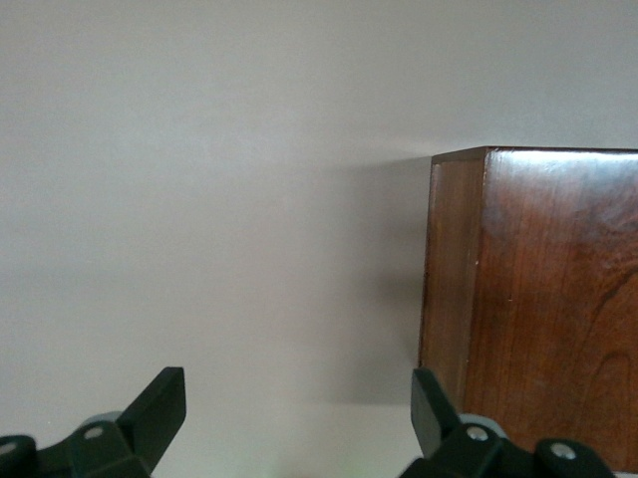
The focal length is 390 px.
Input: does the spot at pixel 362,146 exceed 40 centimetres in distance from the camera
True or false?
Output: True
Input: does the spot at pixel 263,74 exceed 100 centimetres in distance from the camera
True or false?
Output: False
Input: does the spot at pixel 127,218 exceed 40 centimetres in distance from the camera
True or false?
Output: True
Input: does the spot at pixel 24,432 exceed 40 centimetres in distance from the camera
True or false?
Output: True
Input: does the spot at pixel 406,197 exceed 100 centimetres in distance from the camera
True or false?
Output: False
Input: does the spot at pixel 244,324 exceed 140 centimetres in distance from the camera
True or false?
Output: False
